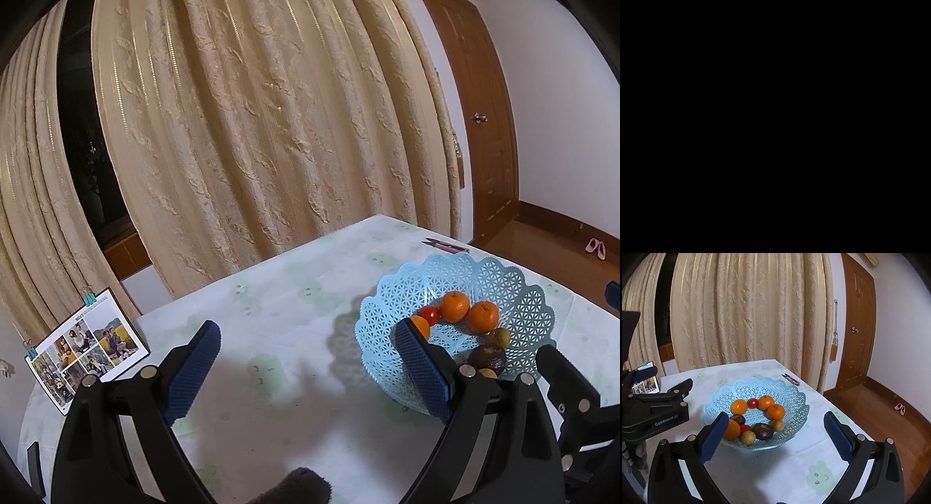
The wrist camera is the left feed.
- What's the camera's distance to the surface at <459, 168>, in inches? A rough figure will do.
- 40 in
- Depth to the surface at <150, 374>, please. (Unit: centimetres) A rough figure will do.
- 6 cm
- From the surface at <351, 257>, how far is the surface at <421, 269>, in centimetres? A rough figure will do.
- 18 cm
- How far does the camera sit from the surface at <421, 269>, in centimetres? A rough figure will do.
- 28 cm
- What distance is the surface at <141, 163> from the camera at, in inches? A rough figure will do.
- 20 in
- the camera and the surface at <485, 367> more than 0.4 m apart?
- nope
